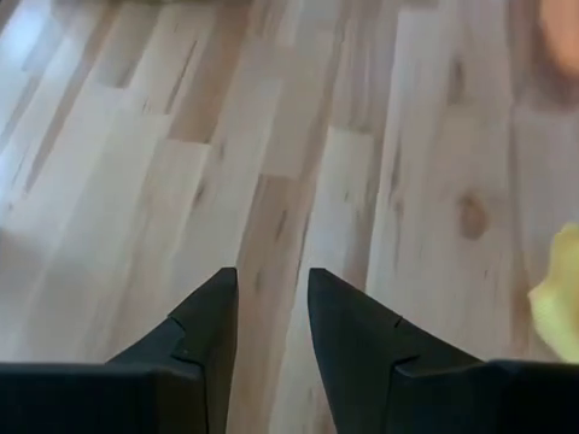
- Whether the yellow towel located at (x=578, y=299) is to the gripper's right. Answer yes or no.
= yes
- How much up or down, in gripper terms, separates the jaws' aim from the yellow towel located at (x=578, y=299), in cm? Positive means up.
= -5.7
- How far away along the pointing direction is the yellow towel located at (x=578, y=299) from the gripper fingertips, in cm?
= 8.8
